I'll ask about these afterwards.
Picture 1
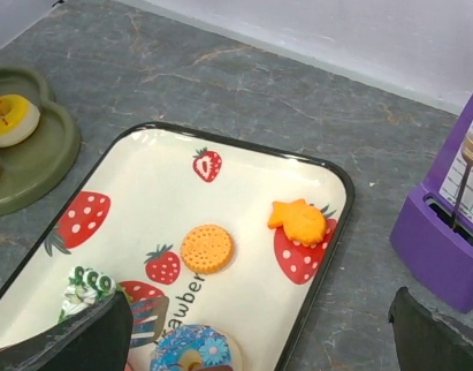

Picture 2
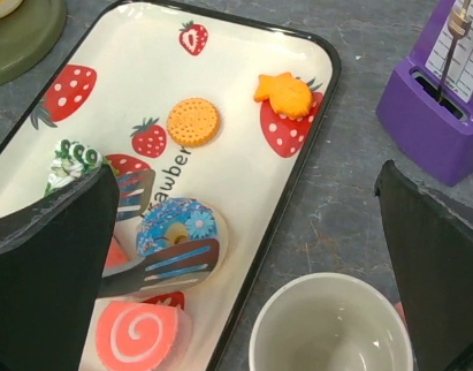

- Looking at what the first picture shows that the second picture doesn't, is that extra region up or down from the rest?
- Up.
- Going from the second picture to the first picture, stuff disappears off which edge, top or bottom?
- Bottom.
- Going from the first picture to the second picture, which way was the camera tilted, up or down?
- Down.
